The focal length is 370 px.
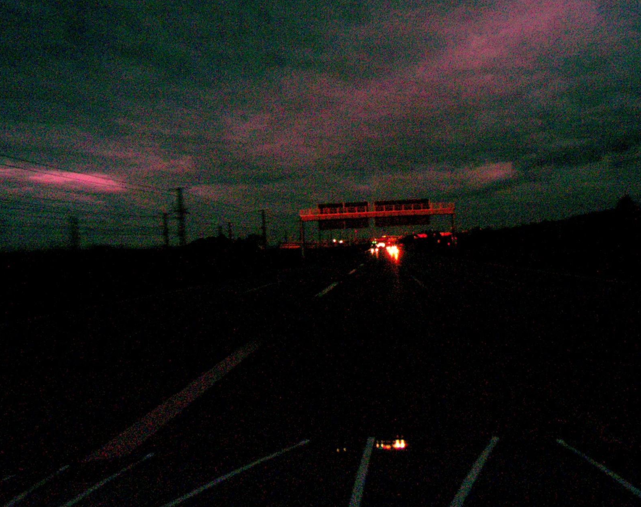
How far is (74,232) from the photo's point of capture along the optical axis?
5947 centimetres

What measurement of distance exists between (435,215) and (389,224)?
7.63 metres

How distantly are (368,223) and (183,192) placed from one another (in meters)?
29.6

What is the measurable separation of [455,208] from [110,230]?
52.1m

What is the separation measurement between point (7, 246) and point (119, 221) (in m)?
35.9

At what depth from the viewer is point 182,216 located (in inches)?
2404

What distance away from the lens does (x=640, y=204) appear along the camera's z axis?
50.9 metres

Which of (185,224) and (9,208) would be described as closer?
(9,208)

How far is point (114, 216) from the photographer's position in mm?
46315

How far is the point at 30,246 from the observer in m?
18.3

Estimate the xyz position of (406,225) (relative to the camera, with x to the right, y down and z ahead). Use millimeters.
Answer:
(14603, -4609, 58988)

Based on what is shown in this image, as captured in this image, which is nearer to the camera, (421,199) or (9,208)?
(9,208)

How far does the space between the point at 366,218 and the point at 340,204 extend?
4869mm

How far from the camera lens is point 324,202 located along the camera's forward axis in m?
61.0

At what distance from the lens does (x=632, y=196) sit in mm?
62832

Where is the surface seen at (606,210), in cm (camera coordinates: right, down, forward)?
(6090, -908, 6990)

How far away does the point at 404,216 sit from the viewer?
57.8 meters

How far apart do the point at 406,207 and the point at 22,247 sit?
1939 inches

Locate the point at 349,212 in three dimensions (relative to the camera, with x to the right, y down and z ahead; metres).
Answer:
(5.27, -6.48, 59.10)

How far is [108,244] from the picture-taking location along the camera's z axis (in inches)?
913

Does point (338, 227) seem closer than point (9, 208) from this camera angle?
No
